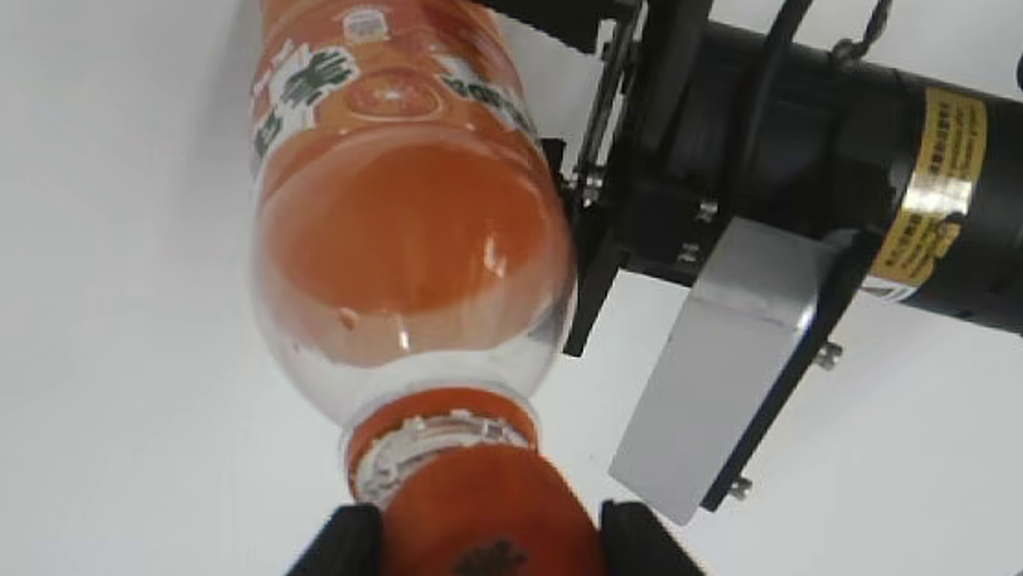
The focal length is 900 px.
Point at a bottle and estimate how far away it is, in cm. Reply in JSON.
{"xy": [409, 241], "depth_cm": 14.2}
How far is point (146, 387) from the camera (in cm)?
39.8
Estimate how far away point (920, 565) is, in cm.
62.7
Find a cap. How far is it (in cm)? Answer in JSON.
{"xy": [495, 569], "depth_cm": 10.6}
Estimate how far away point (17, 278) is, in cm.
35.1
